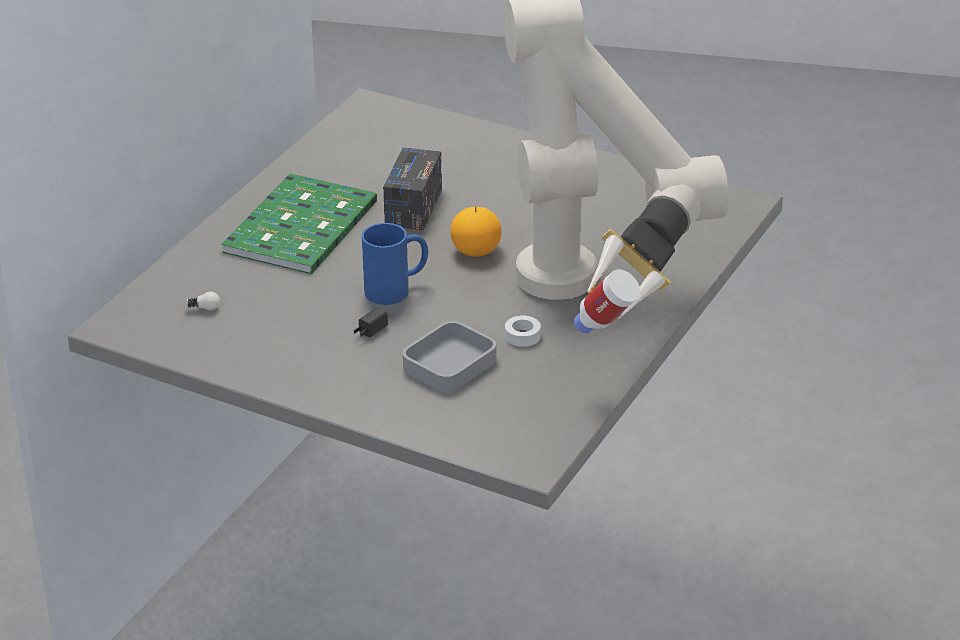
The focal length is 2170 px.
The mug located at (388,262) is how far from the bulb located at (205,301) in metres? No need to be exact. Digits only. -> 0.3
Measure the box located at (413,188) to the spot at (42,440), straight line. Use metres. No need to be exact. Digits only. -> 0.7
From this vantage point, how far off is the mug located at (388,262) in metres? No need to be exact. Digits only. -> 3.3
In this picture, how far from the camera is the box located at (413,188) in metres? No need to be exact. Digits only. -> 3.4
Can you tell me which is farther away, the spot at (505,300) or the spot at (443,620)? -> spot at (443,620)
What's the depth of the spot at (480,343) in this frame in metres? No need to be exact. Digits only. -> 3.2
